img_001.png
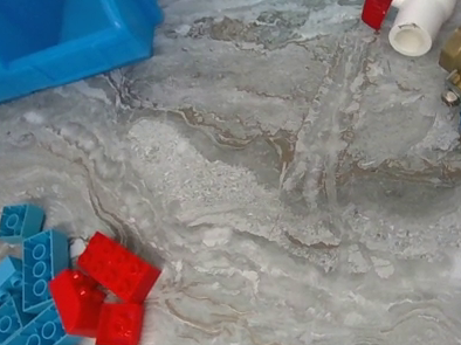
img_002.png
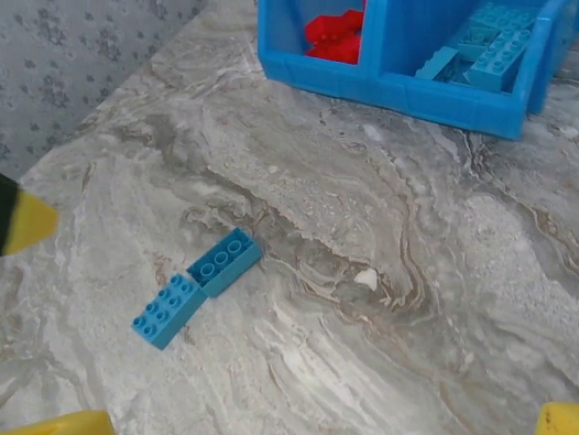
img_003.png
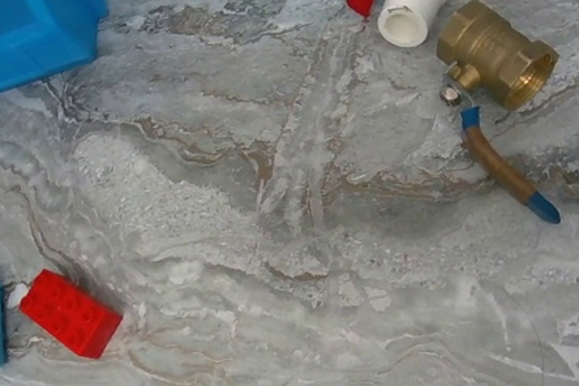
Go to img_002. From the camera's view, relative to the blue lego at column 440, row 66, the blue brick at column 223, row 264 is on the left.
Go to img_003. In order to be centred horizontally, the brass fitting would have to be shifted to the left.
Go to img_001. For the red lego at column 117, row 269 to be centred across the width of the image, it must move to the right.
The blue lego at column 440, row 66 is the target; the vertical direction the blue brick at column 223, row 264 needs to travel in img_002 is up.
